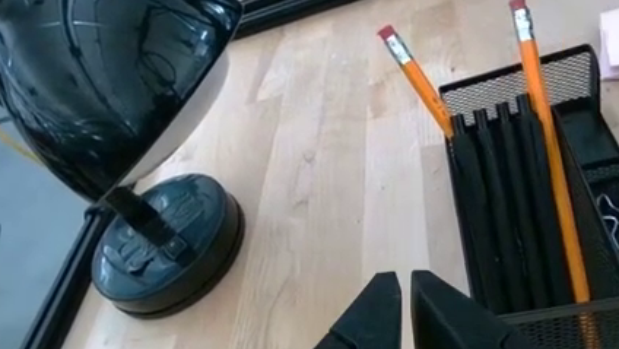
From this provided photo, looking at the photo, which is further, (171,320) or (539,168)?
(171,320)

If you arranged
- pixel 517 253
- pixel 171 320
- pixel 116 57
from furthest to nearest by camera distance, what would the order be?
pixel 171 320 → pixel 116 57 → pixel 517 253

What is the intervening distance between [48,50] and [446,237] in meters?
0.24

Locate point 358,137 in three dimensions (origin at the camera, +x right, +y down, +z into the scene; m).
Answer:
(0.044, -0.031, 0.415)

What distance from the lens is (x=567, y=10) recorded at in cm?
41.5

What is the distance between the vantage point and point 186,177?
42.8cm

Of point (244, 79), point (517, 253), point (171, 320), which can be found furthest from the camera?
point (244, 79)

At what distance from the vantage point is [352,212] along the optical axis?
359mm

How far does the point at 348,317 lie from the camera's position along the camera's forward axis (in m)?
0.08

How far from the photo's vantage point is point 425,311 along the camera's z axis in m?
0.09

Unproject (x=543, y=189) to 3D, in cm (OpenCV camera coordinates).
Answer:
(10.3, 0.6, 19.9)

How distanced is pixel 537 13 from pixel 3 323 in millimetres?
2116

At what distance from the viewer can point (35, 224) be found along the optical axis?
90.21 inches

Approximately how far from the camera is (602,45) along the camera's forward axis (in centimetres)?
36.0

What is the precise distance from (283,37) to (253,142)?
0.617 ft

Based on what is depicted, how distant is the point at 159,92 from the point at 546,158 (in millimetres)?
174

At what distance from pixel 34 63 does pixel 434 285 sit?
0.21 meters

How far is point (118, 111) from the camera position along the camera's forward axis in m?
0.22

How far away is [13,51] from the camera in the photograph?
22.2 centimetres

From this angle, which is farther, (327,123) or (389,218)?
(327,123)

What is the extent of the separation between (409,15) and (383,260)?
0.31m

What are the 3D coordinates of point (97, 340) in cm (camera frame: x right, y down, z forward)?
(-16.6, 13.2, 38.1)
